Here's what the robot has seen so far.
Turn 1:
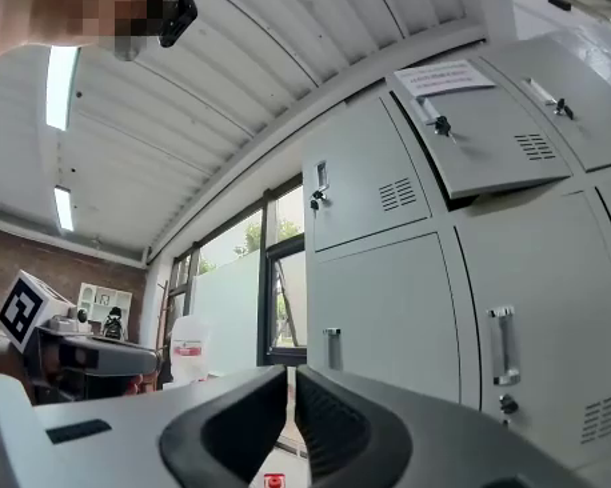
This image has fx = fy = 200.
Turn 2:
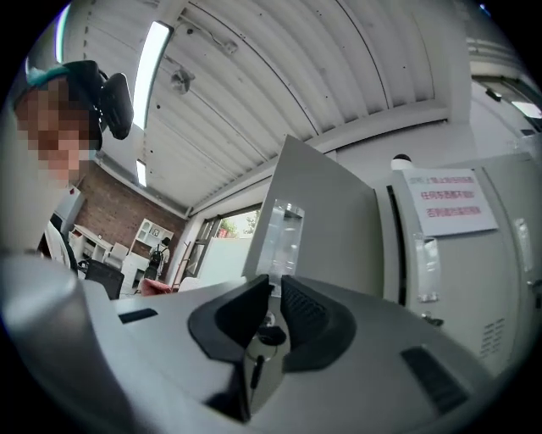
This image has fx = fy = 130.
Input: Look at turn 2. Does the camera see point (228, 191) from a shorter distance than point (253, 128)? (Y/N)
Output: N
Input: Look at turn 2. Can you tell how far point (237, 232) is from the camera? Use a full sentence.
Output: Relative to the camera, point (237, 232) sits at a depth of 2.27 meters.
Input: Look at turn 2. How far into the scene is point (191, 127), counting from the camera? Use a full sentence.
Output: The z-distance from the camera to point (191, 127) is 1.32 meters.
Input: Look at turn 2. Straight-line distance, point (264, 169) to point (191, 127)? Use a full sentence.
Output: The actual distance between point (264, 169) and point (191, 127) is close to 1.15 meters.
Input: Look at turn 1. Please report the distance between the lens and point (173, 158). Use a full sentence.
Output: The estimated depth of point (173, 158) from the camera is 1.88 meters.
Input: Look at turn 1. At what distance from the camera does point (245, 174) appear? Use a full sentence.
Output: Point (245, 174) sits 1.92 meters from the camera.
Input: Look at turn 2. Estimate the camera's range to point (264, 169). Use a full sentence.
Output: Seen from the camera, point (264, 169) lies at a depth of 1.59 meters.
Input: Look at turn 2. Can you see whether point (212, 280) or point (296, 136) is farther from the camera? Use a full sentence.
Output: Between point (212, 280) and point (296, 136), the object deeper in the scene is point (212, 280).
